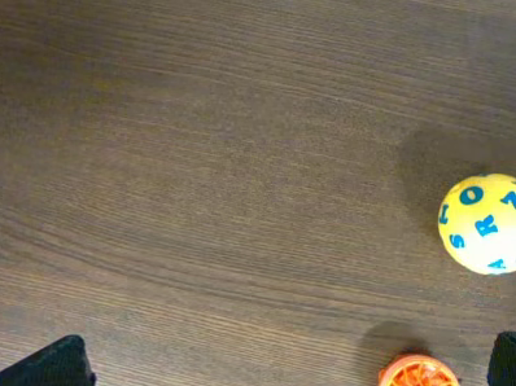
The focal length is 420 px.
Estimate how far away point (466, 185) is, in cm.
26.7
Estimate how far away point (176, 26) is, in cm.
35.2
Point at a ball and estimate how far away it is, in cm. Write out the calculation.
Position in the image: (493, 220)
Opposite edges: (493, 174), (493, 273)
Span in pixels = 273 - 174 = 99 px
True span: about 6.2 cm
Depth = focal length * true span / span in pixels = 420 * 6.2 / 99 = 26.3 cm
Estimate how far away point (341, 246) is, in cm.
31.1
